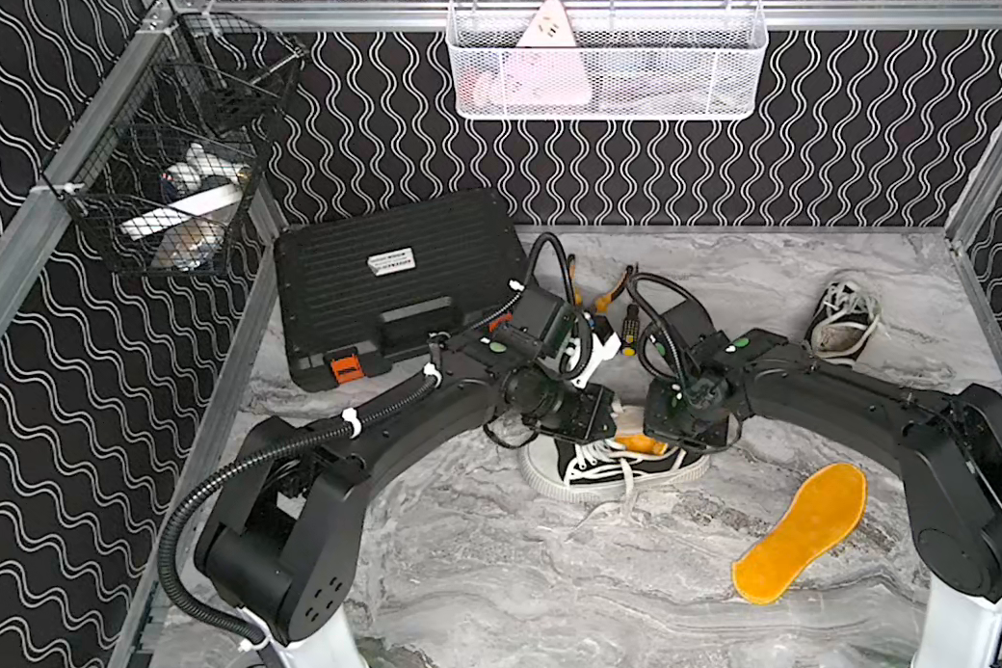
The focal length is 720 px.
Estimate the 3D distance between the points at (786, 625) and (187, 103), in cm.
103.8
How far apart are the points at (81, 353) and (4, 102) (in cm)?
27.1
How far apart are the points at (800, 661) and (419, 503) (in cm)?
49.1
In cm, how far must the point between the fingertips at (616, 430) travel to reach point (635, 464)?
4.8
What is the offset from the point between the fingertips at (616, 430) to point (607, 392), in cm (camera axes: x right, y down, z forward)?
-1.4, -5.7, -9.0
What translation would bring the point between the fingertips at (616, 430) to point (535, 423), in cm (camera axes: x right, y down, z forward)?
-9.2, -2.5, -10.5
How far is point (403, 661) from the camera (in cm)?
81.1
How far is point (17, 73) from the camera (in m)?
0.705
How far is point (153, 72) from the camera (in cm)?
86.3
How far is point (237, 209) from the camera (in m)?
0.760
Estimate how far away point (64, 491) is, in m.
0.759
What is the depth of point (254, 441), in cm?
48.6
